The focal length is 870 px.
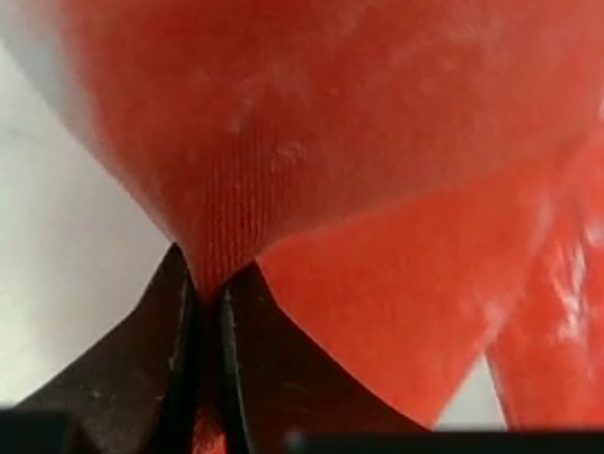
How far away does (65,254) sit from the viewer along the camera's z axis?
0.295m

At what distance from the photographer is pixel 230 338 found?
0.101 metres

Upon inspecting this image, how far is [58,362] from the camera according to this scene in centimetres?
30.2

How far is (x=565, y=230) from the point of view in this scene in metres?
0.352

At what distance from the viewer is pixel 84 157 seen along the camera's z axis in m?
0.290

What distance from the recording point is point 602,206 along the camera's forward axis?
36.1cm

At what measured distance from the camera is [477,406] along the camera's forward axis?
1.206 ft

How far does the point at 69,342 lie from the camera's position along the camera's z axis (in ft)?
0.990
